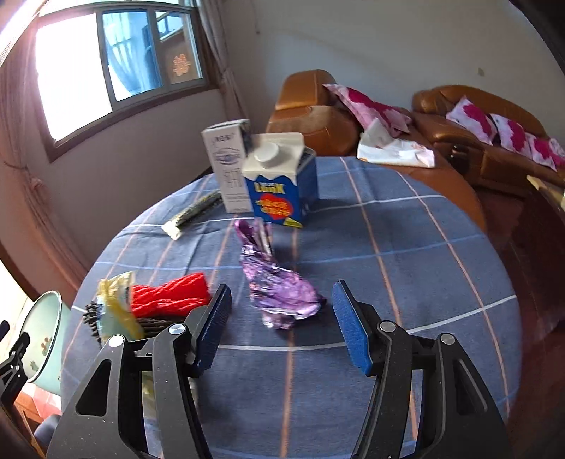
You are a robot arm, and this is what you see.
**Question:** Can the camera see the table right now?
**Answer:** Yes.

**Question:** Camera distance of the spot at pixel (198,84)? Report lengths in cm.
**Answer:** About 172.2 cm.

**Question:** At which pixel can you see the crumpled purple foil wrapper, and how far away, in cm? If something is missing from the image, reply "unknown".
**Answer:** (279,286), 16.5 cm

**Question:** Can you tell how far the blue LOOK carton is from the camera? Report lengths in cm. If something is missing from the image, reply "unknown".
**Answer:** About 24.0 cm.

**Question:** Is the white milk carton @ (230,169) in front of the spot at pixel (262,86), as seen from the camera? If something is missing from the image, reply "unknown".
**Answer:** Yes.

**Question:** Quick one: the spot at pixel (250,245) nearer the lens than the spot at pixel (234,113)?
**Answer:** Yes.

